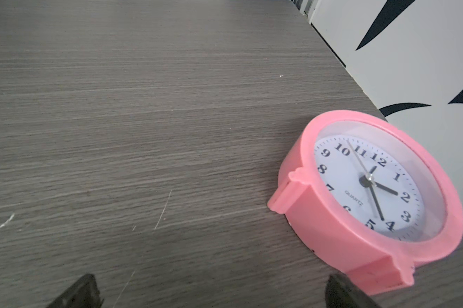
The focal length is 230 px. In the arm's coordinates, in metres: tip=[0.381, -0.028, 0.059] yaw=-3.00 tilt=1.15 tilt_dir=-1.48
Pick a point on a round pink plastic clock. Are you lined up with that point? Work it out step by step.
Round pink plastic clock: pixel (367, 190)
Spot straight below the gripper: (211, 304)
Offset right in the image ≈ 0.098 m
Offset up in the image ≈ 0.058 m
Image right, in the arm's axes = (cos(yaw), sin(yaw)) = (cos(-3.00), sin(-3.00)) = (-0.990, -0.141)
Image up, in the arm's axes = (-sin(yaw), cos(yaw)) = (0.141, -0.990)
Move = offset right × image right + offset up × image up = 0.098 × (-0.990, -0.141) + 0.058 × (0.141, -0.990) = (-0.089, -0.071) m
Goal = tip + move = (0.381, -0.028) + (-0.089, -0.071) = (0.292, -0.099) m
Distance to move = √((-0.089)² + (-0.071)²) = 0.114 m
Lined up (within 0.02 m)? 0.114 ≥ 0.02, so no
